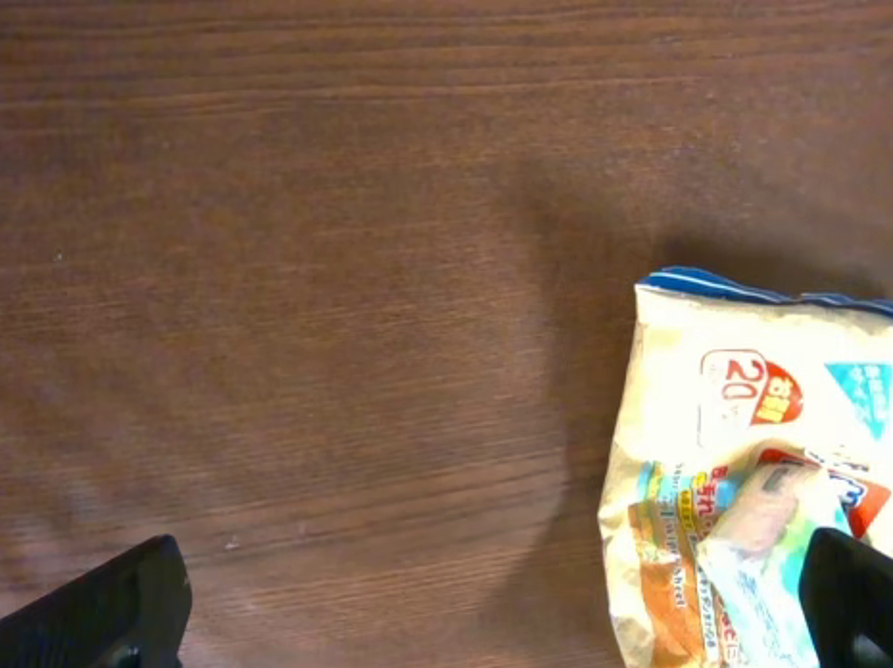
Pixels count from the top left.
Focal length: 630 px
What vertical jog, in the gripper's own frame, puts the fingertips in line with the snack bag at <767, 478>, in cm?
down 6.4 centimetres

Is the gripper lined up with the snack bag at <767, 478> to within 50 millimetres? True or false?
false

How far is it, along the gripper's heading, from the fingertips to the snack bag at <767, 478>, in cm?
10.3 centimetres

